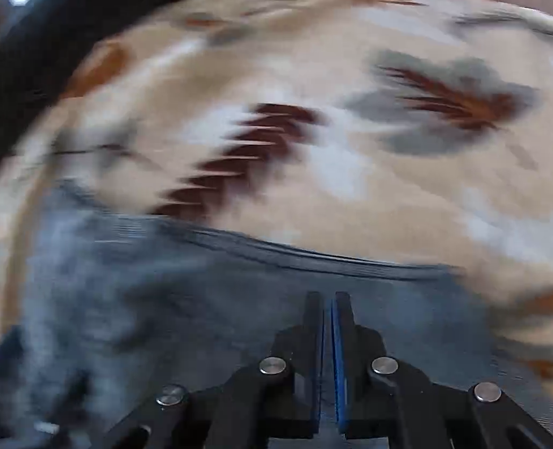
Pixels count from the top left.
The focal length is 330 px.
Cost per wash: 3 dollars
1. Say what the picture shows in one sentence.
The picture shows a black gripper above a grey-blue fabric item lying on a leaf-patterned cloth.
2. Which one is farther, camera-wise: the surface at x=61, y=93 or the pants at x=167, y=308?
the surface at x=61, y=93
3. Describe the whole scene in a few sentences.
A black two-fingered gripper with silver screws reaches in from the bottom of the view, over a grey-blue piece of fabric. Beneath the fabric is a cream and tan cloth printed with leaves in dark red, brown and grey. The picture is somewhat blurry, and a black shape fills the top left corner.
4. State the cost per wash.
The cost per wash is 3 dollars.
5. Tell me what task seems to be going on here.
The gripper seems to be handling a piece of grey-blue cloth, perhaps to fold it or pick it up.
